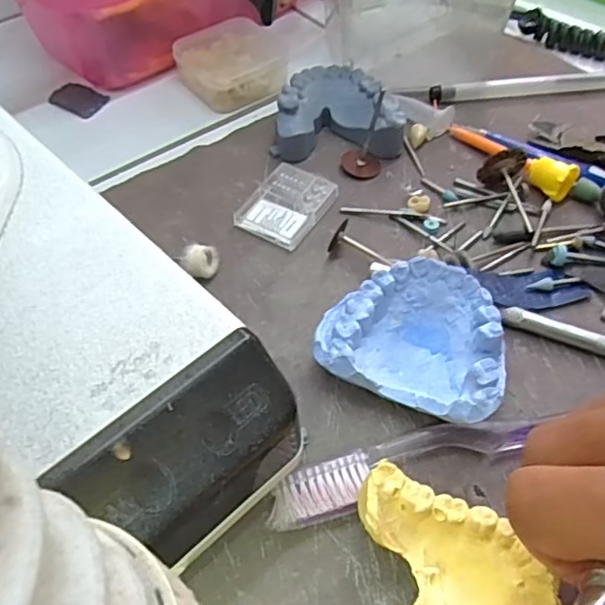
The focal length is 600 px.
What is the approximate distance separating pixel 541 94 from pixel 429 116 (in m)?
0.08

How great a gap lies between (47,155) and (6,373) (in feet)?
0.31

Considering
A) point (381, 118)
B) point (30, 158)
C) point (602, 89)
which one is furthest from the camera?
point (602, 89)

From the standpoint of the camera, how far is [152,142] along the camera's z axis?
33.8 centimetres

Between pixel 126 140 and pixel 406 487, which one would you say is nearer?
pixel 406 487

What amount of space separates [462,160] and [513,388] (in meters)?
0.14

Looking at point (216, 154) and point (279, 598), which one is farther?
point (216, 154)

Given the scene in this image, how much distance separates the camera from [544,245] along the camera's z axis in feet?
0.92

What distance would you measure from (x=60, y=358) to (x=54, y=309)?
1.8 centimetres

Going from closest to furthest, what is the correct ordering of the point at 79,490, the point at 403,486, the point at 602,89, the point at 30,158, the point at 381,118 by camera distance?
the point at 79,490
the point at 403,486
the point at 30,158
the point at 381,118
the point at 602,89

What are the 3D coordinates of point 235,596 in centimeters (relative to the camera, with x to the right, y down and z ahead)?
(-2.2, 9.5, 19.2)

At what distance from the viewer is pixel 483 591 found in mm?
181

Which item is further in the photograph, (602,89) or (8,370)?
(602,89)

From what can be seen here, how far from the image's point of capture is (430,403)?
0.708ft

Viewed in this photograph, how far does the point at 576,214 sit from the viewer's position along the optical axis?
0.30 meters

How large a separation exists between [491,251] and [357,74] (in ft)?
0.41

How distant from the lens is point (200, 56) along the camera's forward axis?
35.9cm

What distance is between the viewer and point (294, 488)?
0.665 feet

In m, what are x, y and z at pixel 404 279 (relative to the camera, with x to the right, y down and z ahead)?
(0.040, -0.009, 0.239)

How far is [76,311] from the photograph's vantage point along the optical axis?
0.579 ft

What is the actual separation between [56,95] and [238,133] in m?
0.12

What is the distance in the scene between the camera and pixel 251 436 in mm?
169

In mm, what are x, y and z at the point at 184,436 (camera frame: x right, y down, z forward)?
(-32, 36, 160)
